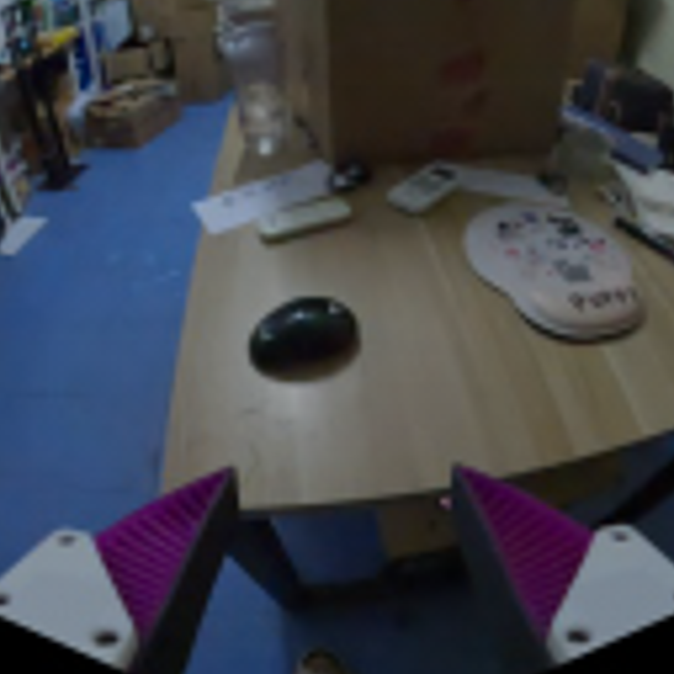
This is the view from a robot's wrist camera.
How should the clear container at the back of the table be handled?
Grip its sides gently, keep upright
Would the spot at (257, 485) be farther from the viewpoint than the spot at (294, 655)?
No.
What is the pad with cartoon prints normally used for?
It gives a computer mouse a surface to slide on and supports the wrist.
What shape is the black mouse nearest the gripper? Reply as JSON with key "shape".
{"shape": "oval"}
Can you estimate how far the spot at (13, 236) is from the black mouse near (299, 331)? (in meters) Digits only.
2.207
